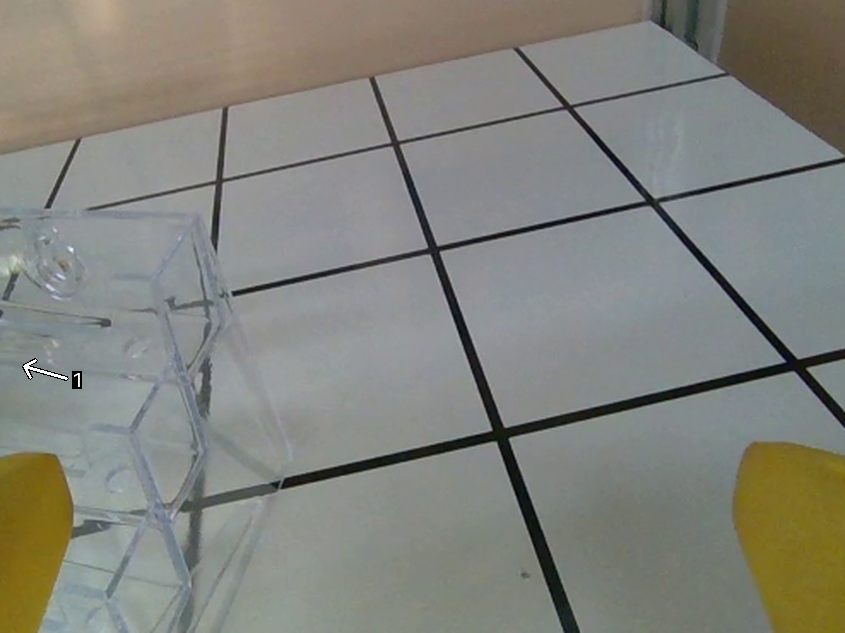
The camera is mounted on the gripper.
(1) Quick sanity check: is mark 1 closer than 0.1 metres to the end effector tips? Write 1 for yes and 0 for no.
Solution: 0
